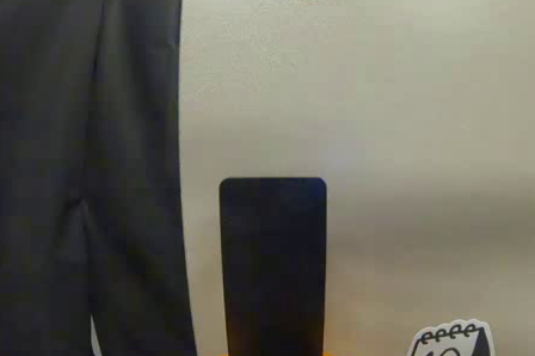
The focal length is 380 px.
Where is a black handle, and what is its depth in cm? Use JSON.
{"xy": [272, 319], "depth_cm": 11.7}
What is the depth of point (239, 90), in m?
0.150
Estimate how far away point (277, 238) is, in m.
0.114
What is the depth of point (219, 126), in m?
0.150
